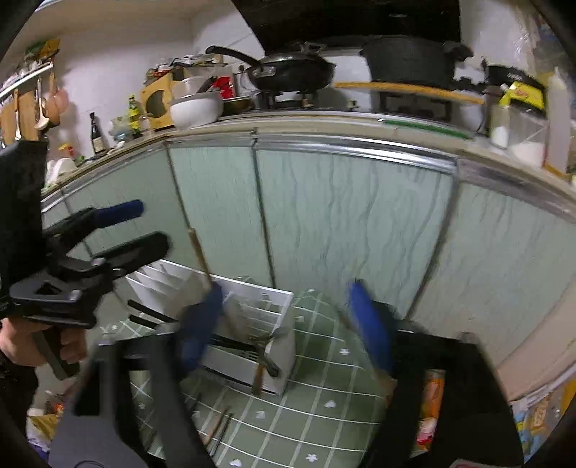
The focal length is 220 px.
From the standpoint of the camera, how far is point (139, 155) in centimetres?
64.1

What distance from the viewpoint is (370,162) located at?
0.38 m

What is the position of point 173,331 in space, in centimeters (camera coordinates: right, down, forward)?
(-4.8, 4.3, 7.9)

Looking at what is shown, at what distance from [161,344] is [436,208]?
0.43 metres

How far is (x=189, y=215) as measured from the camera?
0.87m

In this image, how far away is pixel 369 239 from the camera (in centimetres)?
46.0

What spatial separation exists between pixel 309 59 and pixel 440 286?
2.334 ft

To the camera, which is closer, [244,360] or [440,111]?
[244,360]

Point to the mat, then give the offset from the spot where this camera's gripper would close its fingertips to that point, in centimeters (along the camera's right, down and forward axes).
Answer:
(324, 414), offset (5.8, 24.2, 11.5)

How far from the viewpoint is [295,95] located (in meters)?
0.78

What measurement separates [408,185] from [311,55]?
0.52 m

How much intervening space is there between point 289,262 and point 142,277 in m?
0.45

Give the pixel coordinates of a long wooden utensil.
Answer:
(199,252)

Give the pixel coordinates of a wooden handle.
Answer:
[260,374]

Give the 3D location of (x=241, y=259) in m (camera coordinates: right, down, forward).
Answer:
(-0.165, 0.108, 0.806)

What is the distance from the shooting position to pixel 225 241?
80.2 centimetres

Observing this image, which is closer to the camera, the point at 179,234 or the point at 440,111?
the point at 440,111

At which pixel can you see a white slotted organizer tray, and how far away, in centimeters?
(252,313), 27.8 centimeters

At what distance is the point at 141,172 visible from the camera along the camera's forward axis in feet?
2.20

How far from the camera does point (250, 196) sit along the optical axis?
606mm

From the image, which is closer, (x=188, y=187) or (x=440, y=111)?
(x=440, y=111)
